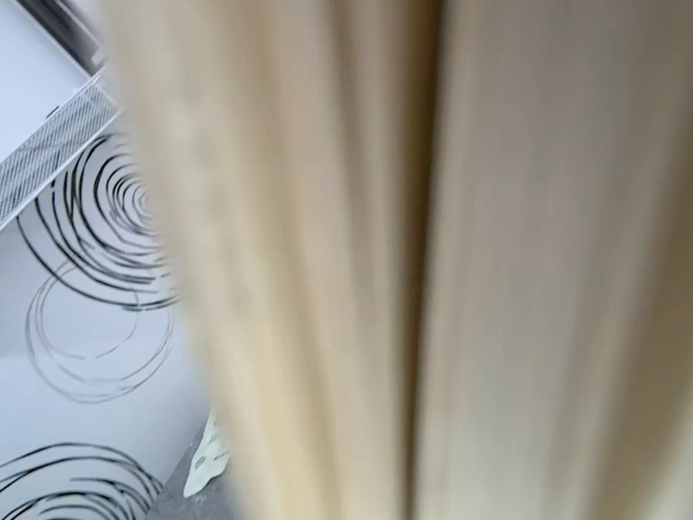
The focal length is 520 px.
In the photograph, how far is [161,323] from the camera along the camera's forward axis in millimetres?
855

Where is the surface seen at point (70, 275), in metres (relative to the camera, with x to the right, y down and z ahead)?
(-0.384, 0.023, 0.788)

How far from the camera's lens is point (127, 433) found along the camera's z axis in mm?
802

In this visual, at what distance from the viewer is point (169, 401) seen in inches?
33.26

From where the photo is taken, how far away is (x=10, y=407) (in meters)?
0.721

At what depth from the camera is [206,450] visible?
72.4 cm

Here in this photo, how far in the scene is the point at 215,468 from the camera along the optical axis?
0.680m

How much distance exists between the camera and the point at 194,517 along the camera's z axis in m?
0.654

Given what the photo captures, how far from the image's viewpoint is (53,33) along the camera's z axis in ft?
2.609

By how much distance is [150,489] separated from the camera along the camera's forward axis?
0.807 metres
